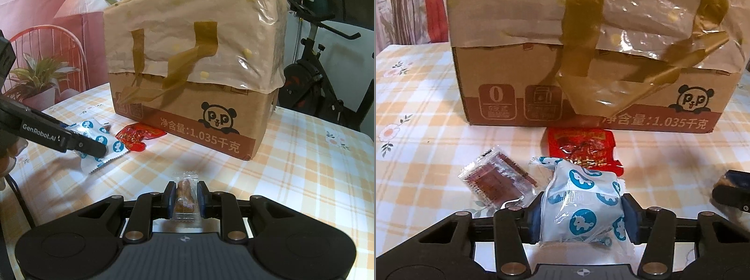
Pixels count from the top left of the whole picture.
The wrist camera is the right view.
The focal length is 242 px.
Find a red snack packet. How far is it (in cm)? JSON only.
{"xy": [585, 148], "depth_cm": 22.5}
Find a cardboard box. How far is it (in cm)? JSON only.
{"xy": [596, 29], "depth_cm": 17.5}
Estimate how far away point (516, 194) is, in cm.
18.9
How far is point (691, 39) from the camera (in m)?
0.183
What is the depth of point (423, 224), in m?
0.155
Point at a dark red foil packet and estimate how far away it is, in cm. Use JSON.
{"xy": [496, 177], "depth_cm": 19.8}
